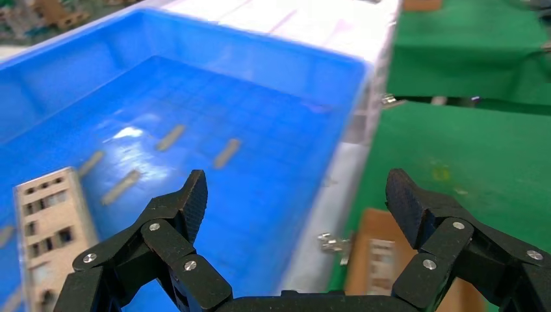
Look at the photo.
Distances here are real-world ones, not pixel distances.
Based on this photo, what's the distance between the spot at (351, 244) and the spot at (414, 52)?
Approx. 101.3 centimetres.
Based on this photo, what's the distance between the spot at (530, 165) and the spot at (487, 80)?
Approx. 69.8 centimetres.
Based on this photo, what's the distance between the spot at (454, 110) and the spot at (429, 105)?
Approx. 6.7 centimetres.
